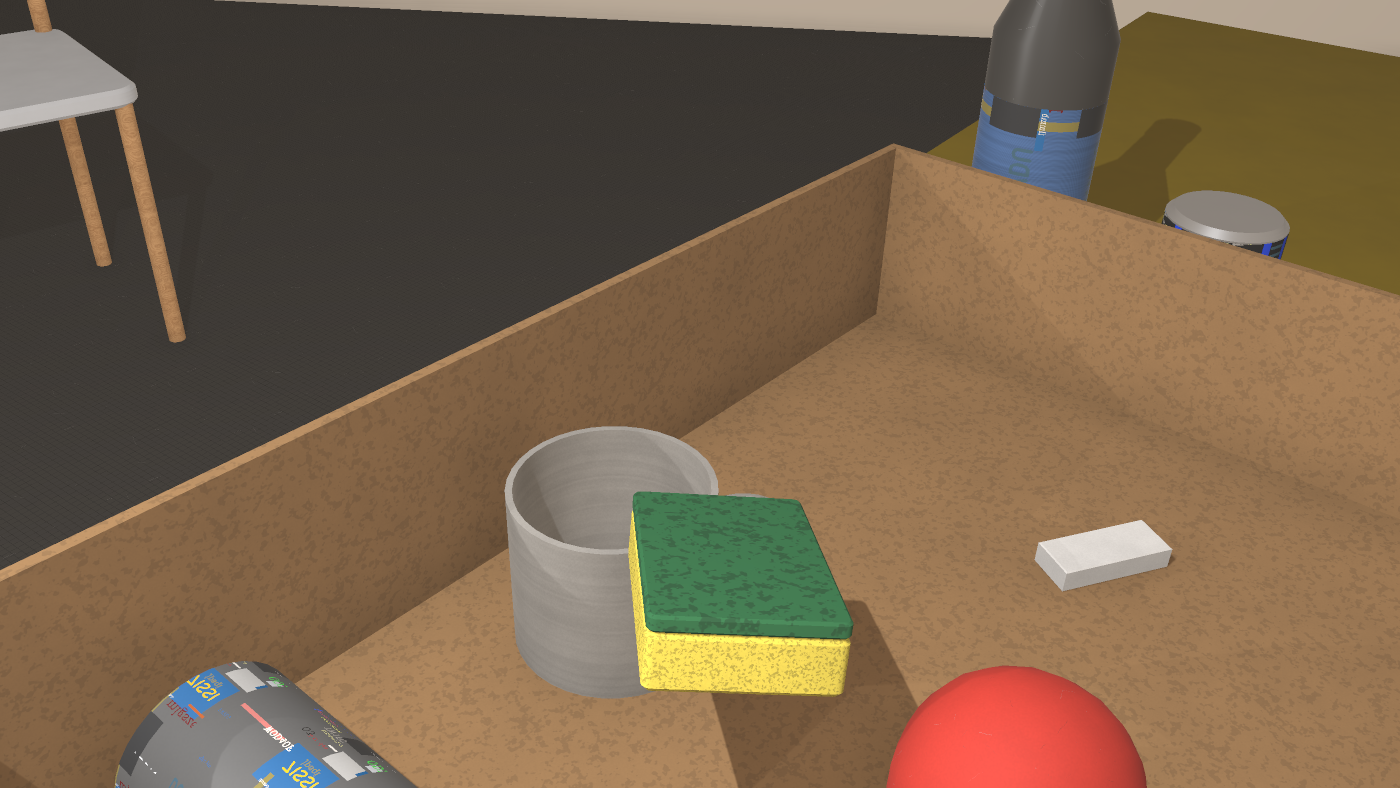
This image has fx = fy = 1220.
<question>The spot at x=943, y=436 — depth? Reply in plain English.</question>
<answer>Somewhere near 69.5 centimeters.</answer>
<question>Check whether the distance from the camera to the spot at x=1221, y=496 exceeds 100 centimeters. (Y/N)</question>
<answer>N</answer>
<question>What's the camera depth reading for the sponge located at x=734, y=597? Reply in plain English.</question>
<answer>About 39.3 centimeters.</answer>
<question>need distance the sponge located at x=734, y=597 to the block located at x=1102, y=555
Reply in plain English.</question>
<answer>It comes to 27.0 centimeters.</answer>
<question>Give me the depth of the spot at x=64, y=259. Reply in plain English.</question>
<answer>It's about 242.2 centimeters away.</answer>
